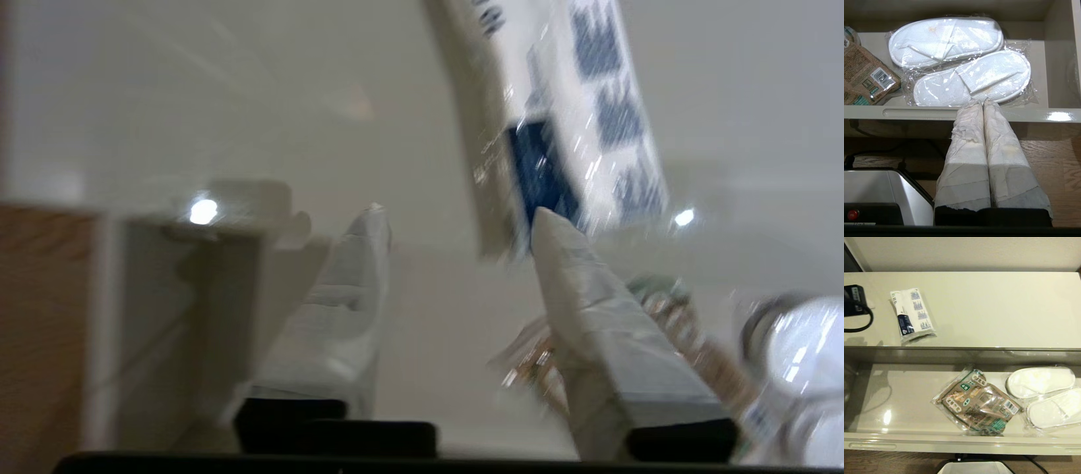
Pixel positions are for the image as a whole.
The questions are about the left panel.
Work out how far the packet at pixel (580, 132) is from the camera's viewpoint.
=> 246 millimeters
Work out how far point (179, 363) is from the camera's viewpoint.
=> 444 millimeters
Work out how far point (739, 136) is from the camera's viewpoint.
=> 270 millimeters
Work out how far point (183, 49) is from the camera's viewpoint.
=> 259 millimeters
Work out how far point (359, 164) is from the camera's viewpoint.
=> 269 millimeters
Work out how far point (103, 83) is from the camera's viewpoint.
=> 260 millimeters
